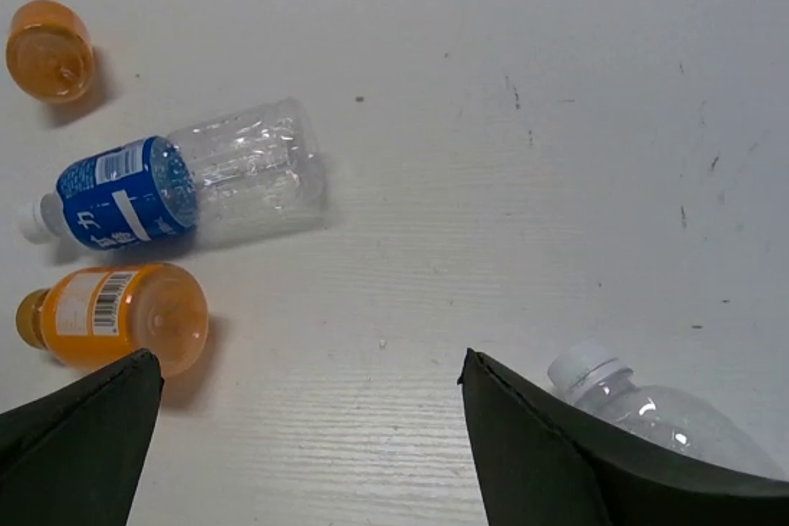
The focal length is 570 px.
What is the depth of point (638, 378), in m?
0.29
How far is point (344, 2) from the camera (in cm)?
46.9
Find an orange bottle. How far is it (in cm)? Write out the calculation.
Pixel: (51, 56)
Edges: (50, 0), (50, 102)
Apparent size = 102 - 0 = 102 px
Actual size ≈ 8.3 cm
Depth = focal length · actual size / apparent size = 570 · 8.3 / 102 = 46.4 cm
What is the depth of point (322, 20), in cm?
46.4
